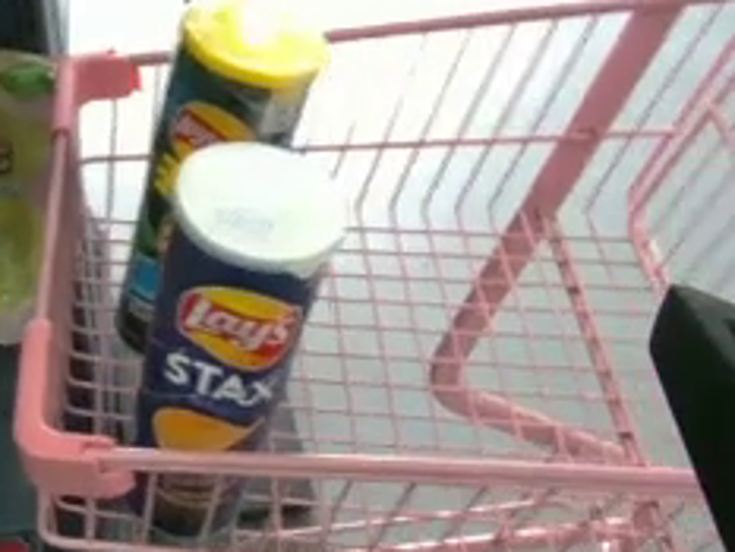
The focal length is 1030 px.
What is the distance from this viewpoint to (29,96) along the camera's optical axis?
0.647 metres

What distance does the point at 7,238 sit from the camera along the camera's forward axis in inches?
26.46

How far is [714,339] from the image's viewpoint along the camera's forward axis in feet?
0.382

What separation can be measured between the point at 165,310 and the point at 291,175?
0.245ft

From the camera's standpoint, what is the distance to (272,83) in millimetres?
472

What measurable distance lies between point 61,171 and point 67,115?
0.152ft

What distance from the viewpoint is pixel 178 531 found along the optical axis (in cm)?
49.9

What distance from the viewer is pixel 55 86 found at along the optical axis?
587mm

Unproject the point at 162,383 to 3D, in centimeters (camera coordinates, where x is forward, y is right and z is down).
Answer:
(44.3, -9.0, 4.7)

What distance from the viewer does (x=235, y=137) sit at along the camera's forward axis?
49.1cm

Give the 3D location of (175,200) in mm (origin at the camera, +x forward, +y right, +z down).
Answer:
(388, -73, -29)

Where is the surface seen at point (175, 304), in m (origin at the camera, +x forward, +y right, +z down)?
(0.411, -0.078, 0.011)

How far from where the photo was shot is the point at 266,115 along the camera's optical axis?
1.589 feet

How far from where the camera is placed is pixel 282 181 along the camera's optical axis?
407 mm
